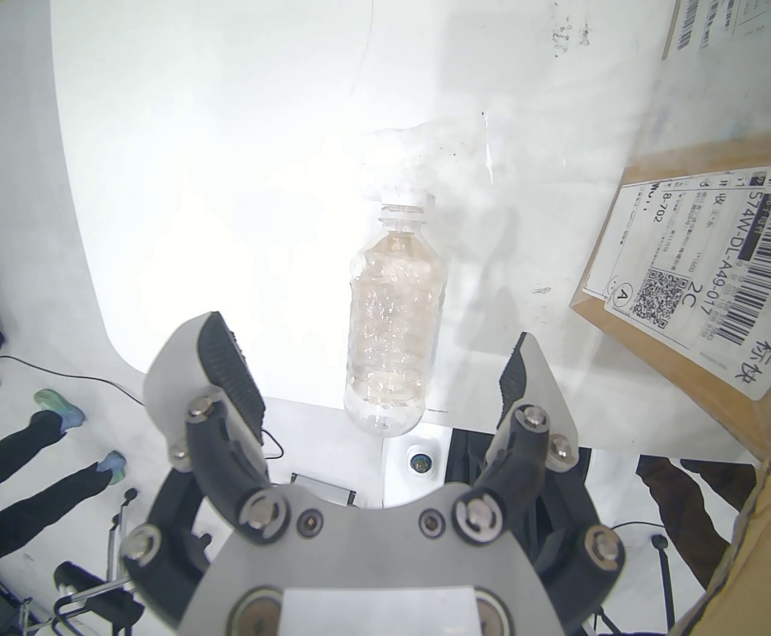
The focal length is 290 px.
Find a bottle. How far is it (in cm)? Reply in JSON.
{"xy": [397, 277], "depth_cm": 18.7}
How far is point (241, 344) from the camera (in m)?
0.287
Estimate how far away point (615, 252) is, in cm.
18.1
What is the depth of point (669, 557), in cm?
111.3
